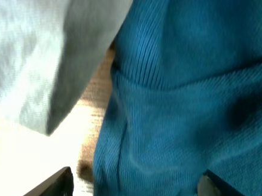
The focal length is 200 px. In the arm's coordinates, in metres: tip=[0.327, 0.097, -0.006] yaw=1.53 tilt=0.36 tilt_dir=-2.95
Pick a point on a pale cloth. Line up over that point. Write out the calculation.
Pale cloth: at (17, 60)
Spot straight below the gripper: (135, 173)
Gap right in the picture ≈ -0.023 m
Gap up in the picture ≈ 0.049 m
Picture right, in the arm's axes = (cos(yaw), sin(yaw)) = (cos(1.53), sin(1.53)) = (0.041, 0.999)
Picture up, in the arm's axes = (-sin(yaw), cos(yaw)) = (-0.999, 0.041)
Move = gap right × picture right + gap up × picture up = -0.023 × (0.041, 0.999) + 0.049 × (-0.999, 0.041) = (-0.050, -0.021) m
Target = tip + move = (0.327, 0.097) + (-0.050, -0.021) = (0.277, 0.076) m
Length of the move = √((-0.050)² + (-0.021)²) = 0.054 m
Lined up already (within 0.02 m)? 0.054 ≥ 0.02, so no
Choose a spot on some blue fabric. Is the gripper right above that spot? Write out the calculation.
Blue fabric: at (195, 90)
Spot straight below the gripper: (135, 173)
Gap right in the picture ≈ 0.028 m
Gap up in the picture ≈ 0.042 m
Picture right, in the arm's axes = (cos(yaw), sin(yaw)) = (cos(1.53), sin(1.53)) = (0.041, 0.999)
Picture up, in the arm's axes = (-sin(yaw), cos(yaw)) = (-0.999, 0.041)
Move = gap right × picture right + gap up × picture up = 0.028 × (0.041, 0.999) + 0.042 × (-0.999, 0.041) = (-0.041, 0.030) m
Target = tip + move = (0.327, 0.097) + (-0.041, 0.030) = (0.286, 0.127) m
Length of the move = √((-0.041)² + 0.030²) = 0.051 m
Lined up (within 0.02 m)? 0.051 ≥ 0.02, so no
